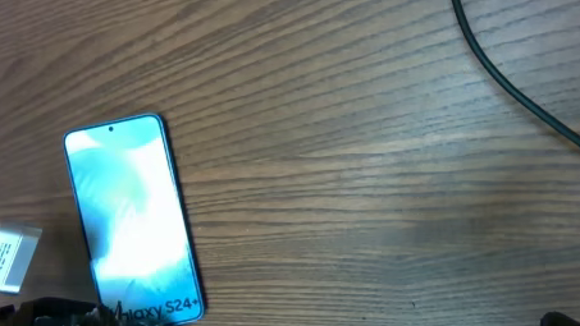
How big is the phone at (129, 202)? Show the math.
Physical size ≈ 15.9 cm
Edge pixels: (111, 122), (156, 321)
Size in pixels = √((156 - 111)² + (321 - 122)²) = 204 px
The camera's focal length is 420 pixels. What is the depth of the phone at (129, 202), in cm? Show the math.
Depth = focal length · physical size / size in pixels = 420 · 15.9 / 204 = 32.7 cm
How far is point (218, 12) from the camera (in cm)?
29.4
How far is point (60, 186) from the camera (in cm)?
35.7
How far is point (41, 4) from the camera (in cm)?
34.7
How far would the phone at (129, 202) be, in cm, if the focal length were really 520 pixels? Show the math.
Depth = focal length · physical size / size in pixels = 520 · 15.9 / 204 = 40.5 cm
